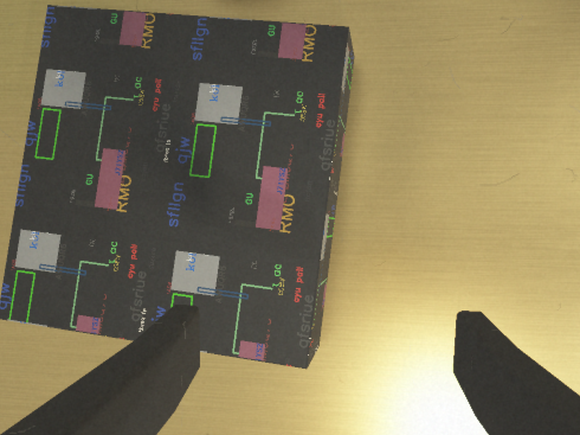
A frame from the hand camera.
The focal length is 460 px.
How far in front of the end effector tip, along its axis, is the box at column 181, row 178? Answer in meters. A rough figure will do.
0.08 m
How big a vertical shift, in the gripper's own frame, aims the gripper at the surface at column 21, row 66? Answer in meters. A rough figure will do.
Up 0.09 m
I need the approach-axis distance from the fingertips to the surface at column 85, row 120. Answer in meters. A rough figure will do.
0.09 m
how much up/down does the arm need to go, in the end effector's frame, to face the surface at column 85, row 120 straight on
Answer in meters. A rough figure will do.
Up 0.06 m
